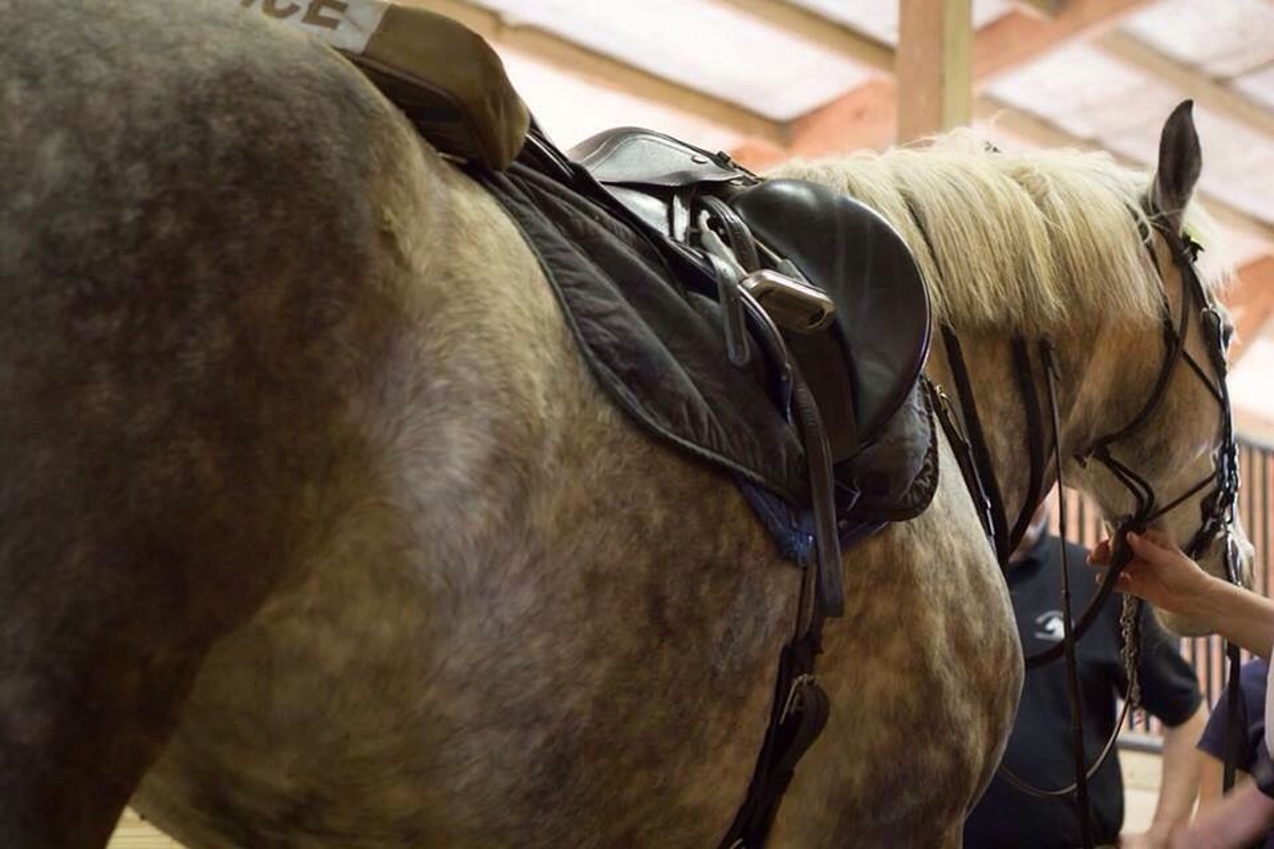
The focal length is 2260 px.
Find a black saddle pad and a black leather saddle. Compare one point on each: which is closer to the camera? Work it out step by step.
Black saddle pad: pixel (649, 333), depth ≈ 237.1 cm
Black leather saddle: pixel (800, 252), depth ≈ 273.8 cm
Depths: 237.1 < 273.8
Closer to the camera: black saddle pad
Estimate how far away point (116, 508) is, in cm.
192.8
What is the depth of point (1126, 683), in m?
4.105
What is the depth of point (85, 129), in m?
1.960
